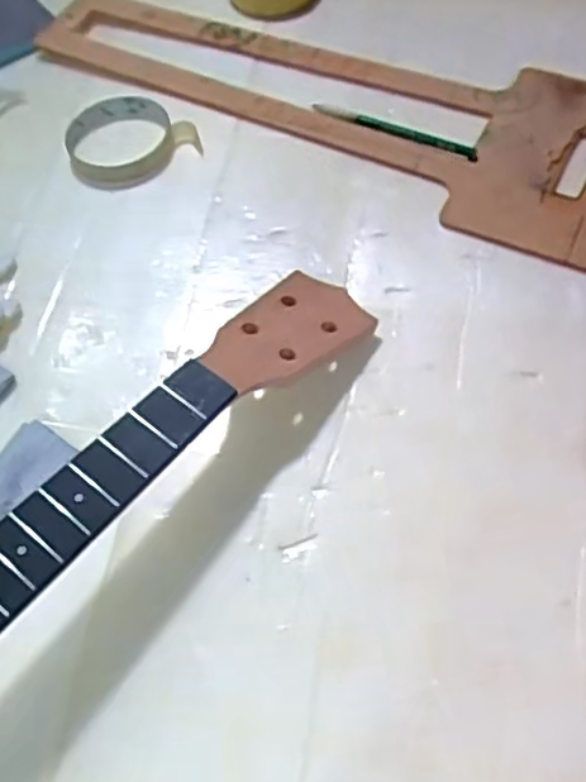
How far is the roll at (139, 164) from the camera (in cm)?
63.3
